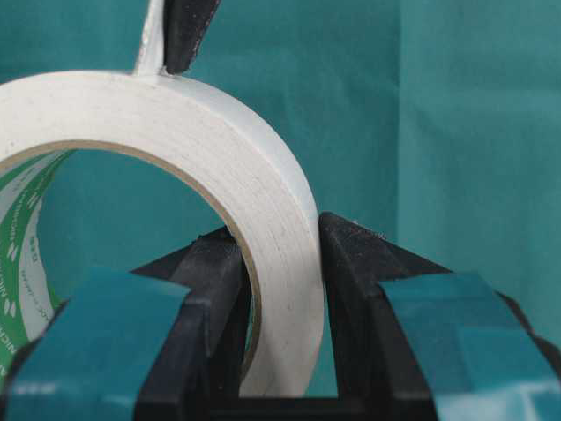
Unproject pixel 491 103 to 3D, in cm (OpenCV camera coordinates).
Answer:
(12.1, -6.1, 32.2)

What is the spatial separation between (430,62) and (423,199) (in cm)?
7.8

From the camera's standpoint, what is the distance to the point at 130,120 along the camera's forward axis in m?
0.11

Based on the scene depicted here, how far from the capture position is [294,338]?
0.435 feet

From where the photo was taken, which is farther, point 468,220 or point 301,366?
point 468,220

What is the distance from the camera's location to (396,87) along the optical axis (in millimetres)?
322

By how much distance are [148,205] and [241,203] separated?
205 mm

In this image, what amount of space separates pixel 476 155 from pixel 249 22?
151 millimetres

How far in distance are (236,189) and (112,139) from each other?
0.03 metres

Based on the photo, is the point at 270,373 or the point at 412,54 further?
the point at 412,54

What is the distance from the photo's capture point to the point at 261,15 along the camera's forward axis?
12.36 inches

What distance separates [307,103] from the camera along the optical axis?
0.32 metres

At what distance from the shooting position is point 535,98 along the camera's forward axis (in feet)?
1.05

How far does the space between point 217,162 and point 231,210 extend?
0.036 feet

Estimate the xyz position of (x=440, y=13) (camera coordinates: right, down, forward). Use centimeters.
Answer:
(8.9, -10.9, 31.2)

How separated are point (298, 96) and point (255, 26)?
46 mm

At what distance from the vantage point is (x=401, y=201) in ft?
1.06

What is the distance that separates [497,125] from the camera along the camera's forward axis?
323 millimetres

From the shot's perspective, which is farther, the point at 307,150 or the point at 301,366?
the point at 307,150

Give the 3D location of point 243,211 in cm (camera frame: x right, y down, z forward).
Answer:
(-0.8, 0.0, 12.2)

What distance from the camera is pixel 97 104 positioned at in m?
0.11
